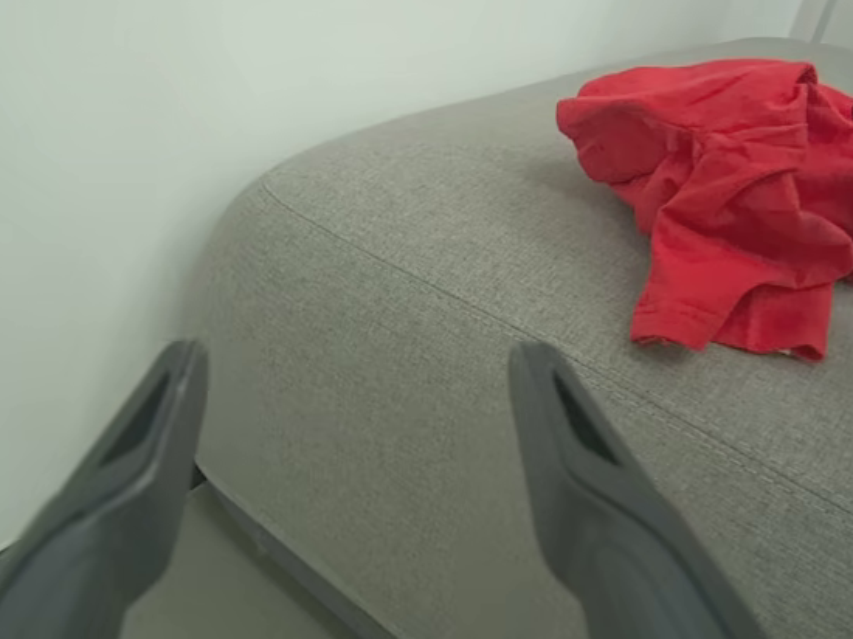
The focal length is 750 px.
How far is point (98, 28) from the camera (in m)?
0.416
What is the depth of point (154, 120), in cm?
47.2
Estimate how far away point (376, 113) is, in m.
0.626
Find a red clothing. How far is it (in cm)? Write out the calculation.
Location: (780, 200)
Edges: (719, 61), (821, 357)
Size in the image = √((821 - 719)² + (357 - 61)²) = 313 px
Real size ≈ 14.7 cm
Depth = focal length · real size / size in the image = 750 · 14.7 / 313 = 35.2 cm
